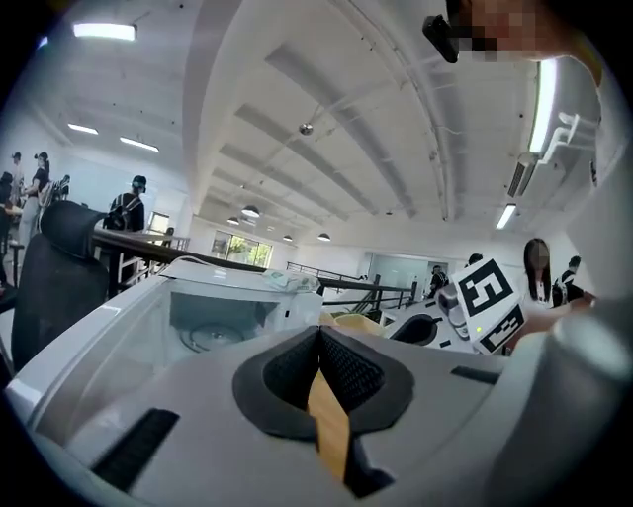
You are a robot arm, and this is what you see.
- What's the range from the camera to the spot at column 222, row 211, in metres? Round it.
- 5.5 m
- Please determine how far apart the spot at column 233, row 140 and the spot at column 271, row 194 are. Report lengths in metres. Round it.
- 2.5 m
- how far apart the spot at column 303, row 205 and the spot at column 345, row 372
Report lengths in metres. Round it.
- 6.3 m
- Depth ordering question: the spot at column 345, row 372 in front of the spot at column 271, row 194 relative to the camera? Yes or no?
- Yes
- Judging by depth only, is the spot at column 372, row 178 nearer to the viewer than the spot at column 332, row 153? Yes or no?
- No
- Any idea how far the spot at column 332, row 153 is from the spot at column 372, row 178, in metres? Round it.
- 1.3 m
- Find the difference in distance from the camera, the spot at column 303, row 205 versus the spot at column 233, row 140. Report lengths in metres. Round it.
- 3.0 m
